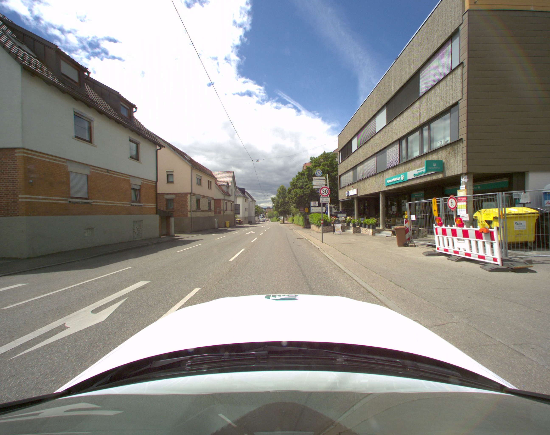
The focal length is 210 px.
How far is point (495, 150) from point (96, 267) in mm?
15569

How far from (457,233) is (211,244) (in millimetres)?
11692

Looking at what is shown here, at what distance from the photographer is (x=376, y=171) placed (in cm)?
1620

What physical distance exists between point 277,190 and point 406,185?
48877 mm

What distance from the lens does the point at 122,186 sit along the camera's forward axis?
43.4ft

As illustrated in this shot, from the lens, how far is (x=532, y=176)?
8.34 metres

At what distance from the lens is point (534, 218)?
711 centimetres

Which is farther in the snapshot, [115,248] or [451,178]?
[115,248]

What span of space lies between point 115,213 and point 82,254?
4.09 meters

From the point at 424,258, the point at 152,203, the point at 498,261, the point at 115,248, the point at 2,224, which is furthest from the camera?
the point at 152,203

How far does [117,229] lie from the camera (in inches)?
498

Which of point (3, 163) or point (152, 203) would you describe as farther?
point (152, 203)

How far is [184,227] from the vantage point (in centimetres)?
2324

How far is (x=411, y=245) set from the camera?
9207 millimetres

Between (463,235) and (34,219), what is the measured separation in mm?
15808

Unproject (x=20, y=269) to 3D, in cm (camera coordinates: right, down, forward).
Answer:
(-841, 172, 669)

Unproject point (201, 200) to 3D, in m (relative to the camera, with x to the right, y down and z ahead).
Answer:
(-9.98, -1.94, 26.37)

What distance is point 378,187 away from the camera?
15.6 meters

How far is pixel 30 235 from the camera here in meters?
8.24

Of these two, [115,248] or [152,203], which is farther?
[152,203]

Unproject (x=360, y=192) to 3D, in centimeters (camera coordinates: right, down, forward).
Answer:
(758, -221, 1917)

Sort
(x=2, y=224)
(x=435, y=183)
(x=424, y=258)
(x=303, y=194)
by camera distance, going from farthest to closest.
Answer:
(x=303, y=194) > (x=435, y=183) > (x=2, y=224) > (x=424, y=258)

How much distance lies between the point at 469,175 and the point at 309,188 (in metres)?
18.9
